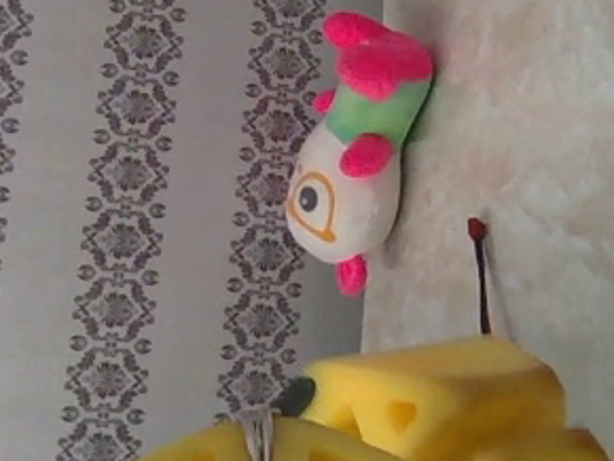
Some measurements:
### depth from camera for the surface at [24, 335]
Give it in centimetres. Leave out the unit.
69.9

### If I'm looking through this camera, how far away is the surface at [464, 407]? Give it in centimetres. Leave out the unit.
11.0

### quick q: the surface at [225, 168] under 54 cm from the cam? (yes/no)
No

### Could you tell me how far apart the surface at [464, 407] and the surface at [119, 294] really are? Give it in centimetres. Leave out the unit.
64.3

